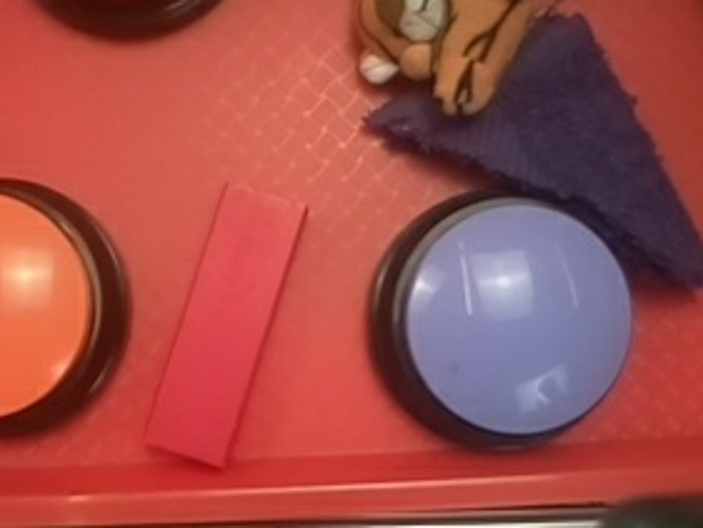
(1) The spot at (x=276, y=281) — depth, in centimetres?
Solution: Looks like 28.0 cm.
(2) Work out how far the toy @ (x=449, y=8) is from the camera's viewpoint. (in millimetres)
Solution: I'd say 273 mm.
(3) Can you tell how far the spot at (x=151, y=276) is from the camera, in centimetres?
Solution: Close to 28.8 cm.
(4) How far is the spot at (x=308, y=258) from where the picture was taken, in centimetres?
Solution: It's about 29.3 cm away.
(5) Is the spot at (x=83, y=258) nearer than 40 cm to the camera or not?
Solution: yes
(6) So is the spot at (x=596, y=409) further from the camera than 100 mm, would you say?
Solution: yes
